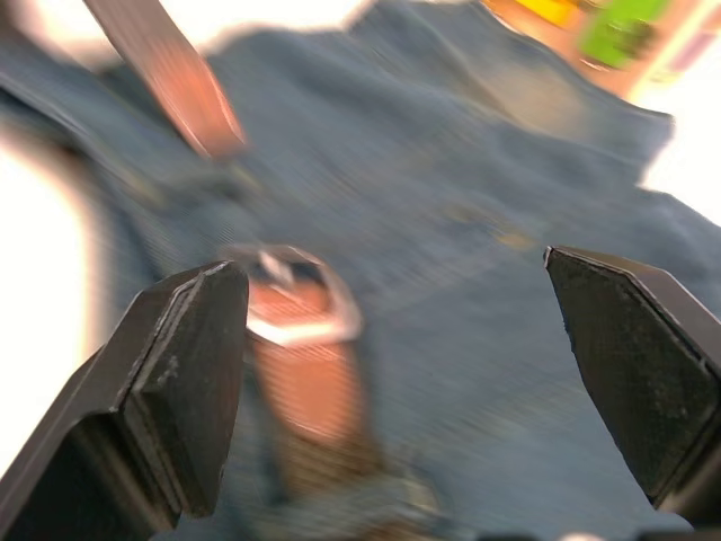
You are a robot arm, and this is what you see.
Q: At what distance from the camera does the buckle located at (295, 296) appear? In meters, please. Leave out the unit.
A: 0.175
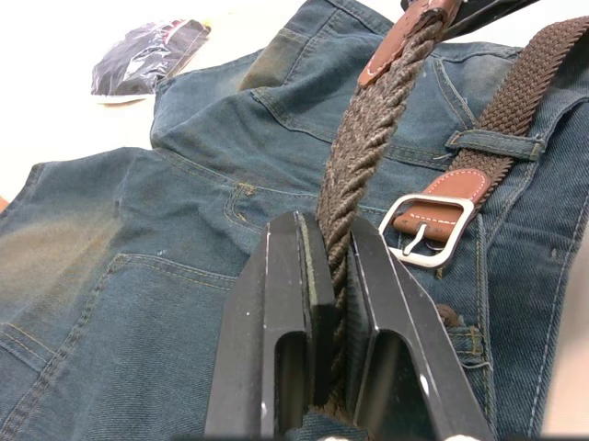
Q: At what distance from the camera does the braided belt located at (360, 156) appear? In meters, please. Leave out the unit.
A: 0.074
